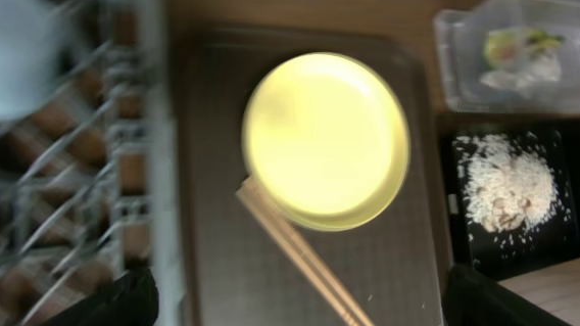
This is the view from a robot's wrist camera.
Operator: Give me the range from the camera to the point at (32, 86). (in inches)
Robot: 8.7
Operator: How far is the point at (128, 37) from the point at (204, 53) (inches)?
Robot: 2.7
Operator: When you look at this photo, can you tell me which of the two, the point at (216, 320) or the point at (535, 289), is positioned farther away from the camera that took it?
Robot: point at (535, 289)
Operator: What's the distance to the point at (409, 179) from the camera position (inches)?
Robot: 15.5
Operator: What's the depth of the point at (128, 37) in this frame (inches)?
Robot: 12.0
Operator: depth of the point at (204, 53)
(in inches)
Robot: 13.1
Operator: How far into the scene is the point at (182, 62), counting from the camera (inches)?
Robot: 12.7
